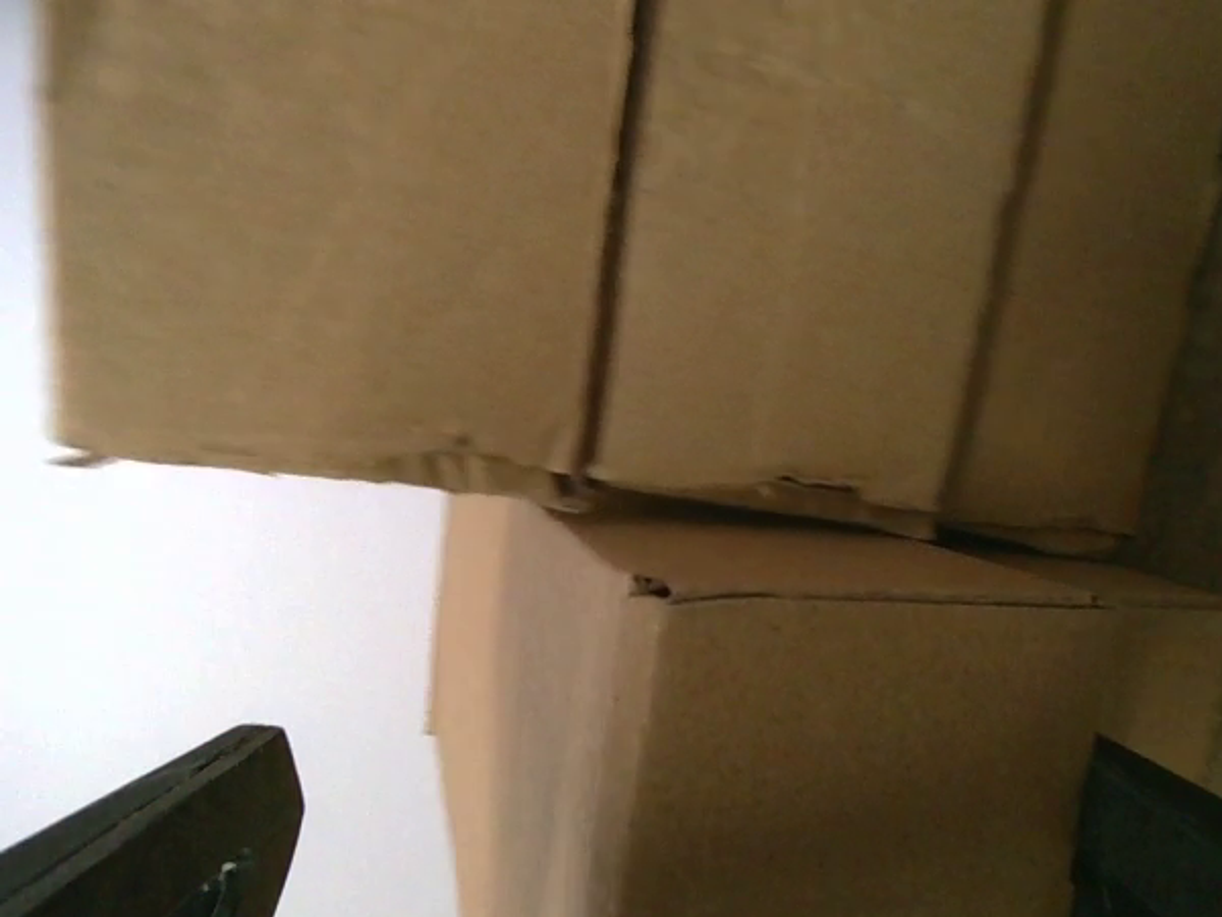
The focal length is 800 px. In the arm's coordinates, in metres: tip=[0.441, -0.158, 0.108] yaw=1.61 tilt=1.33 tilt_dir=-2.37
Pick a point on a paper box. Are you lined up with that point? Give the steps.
Paper box: at (848, 259)
Spot straight below the gripper: (660, 776)
Error right in the picture ≈ 0.030 m
Error up in the picture ≈ 0.056 m
Picture right, in the arm's axes = (cos(yaw), sin(yaw)) = (cos(1.61), sin(1.61)) = (-0.039, 0.999)
Picture up, in the arm's axes = (-sin(yaw), cos(yaw)) = (-0.999, -0.039)
Move = error right * picture right + error up * picture up = 0.030 * (-0.039, 0.999) + 0.056 * (-0.999, -0.039) = (-0.057, 0.028) m
New position = tip + move = (0.441, -0.158) + (-0.057, 0.028) = (0.384, -0.130) m
Distance to move = sqrt((-0.057)^2 + 0.028^2) = 0.064 m
Lined up (within 0.02 m)? 0.064 >= 0.02, so no
